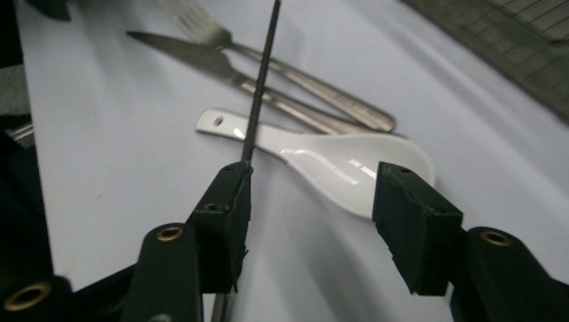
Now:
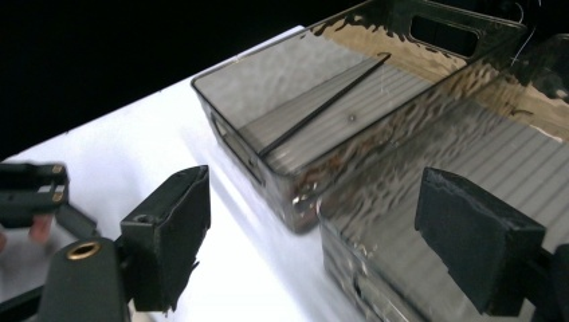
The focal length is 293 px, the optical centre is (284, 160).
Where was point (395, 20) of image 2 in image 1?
out of view
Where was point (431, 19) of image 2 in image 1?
out of view
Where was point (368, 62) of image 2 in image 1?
out of view
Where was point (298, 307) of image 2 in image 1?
[366, 20]
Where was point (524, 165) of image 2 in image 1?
out of view
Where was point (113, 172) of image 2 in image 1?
out of view
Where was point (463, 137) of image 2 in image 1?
out of view
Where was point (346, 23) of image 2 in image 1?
out of view
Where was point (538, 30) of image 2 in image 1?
out of view
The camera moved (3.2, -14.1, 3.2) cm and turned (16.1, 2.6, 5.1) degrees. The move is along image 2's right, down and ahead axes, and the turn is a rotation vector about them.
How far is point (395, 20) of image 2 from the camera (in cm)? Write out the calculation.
In image 1: out of view, so can't triangulate
Depth by eye ≈ 35.5 cm
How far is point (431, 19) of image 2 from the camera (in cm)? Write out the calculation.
In image 1: out of view, so can't triangulate
Depth by eye ≈ 31.4 cm
